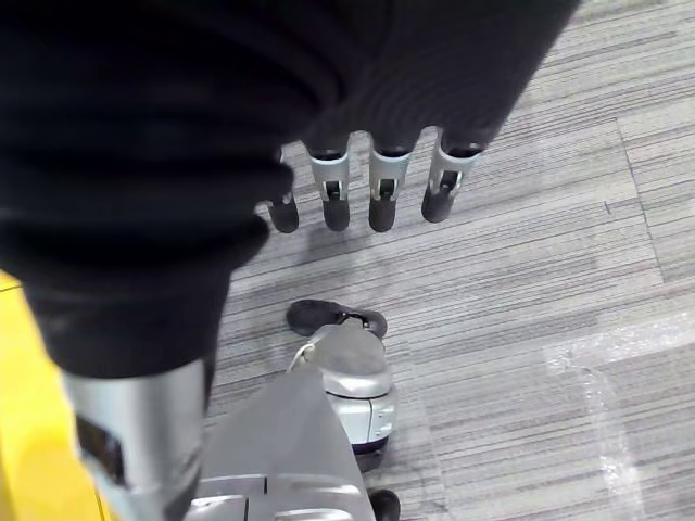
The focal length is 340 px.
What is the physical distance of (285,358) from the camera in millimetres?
634

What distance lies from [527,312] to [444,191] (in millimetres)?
502

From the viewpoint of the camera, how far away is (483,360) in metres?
0.59

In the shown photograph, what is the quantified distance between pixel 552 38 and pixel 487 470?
2.243 feet

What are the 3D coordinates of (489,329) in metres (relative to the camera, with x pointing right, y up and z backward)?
(0.274, -0.089, -0.593)

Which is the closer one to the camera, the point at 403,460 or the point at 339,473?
the point at 339,473

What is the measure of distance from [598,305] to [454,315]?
0.23m

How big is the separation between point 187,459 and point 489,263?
0.61 metres

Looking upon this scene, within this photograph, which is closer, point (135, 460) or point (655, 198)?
point (135, 460)

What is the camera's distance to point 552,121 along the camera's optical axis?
0.59m

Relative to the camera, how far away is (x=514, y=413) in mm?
588

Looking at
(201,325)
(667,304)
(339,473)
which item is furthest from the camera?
(667,304)

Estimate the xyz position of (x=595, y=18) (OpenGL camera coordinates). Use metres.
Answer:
(0.456, 0.446, -0.580)

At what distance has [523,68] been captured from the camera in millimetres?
77

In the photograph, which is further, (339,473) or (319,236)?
(319,236)

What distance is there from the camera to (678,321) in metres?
0.56

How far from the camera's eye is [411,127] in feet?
0.31

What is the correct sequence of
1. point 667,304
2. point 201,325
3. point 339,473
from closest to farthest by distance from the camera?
point 201,325, point 339,473, point 667,304

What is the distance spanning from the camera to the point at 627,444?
1.862 ft

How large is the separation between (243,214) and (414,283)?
1.867 ft

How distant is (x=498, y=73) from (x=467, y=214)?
22.22 inches

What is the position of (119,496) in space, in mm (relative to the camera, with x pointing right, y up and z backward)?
(-44, -46, -71)

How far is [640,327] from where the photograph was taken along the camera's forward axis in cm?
56.7
